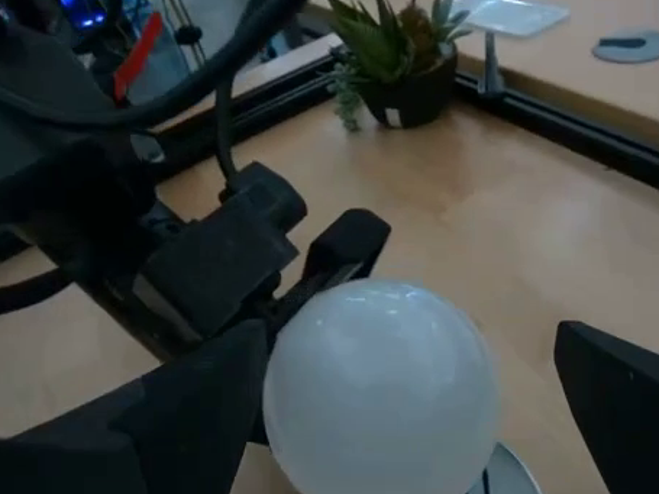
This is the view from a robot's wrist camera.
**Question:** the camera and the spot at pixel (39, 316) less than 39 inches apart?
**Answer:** yes

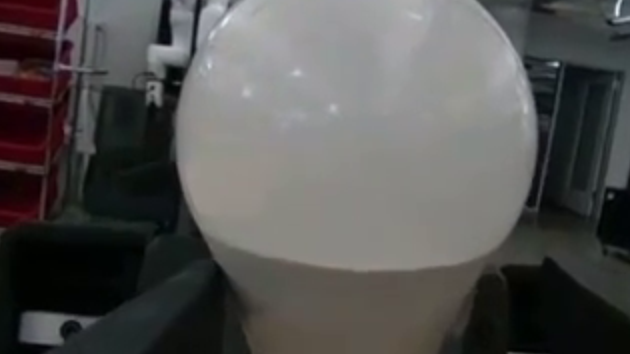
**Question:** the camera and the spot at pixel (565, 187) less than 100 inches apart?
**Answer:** no

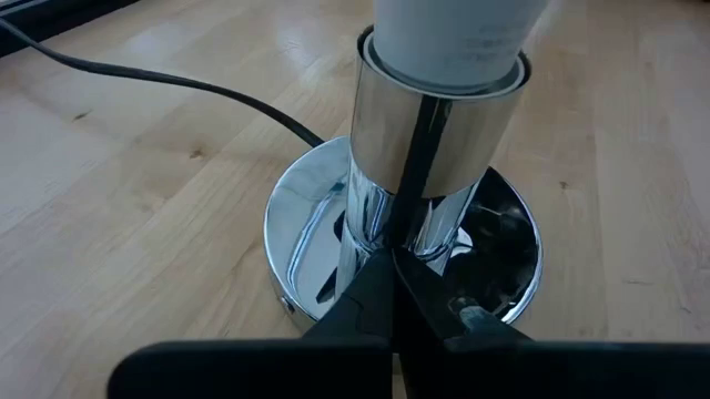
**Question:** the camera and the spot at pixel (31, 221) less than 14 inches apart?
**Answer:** yes

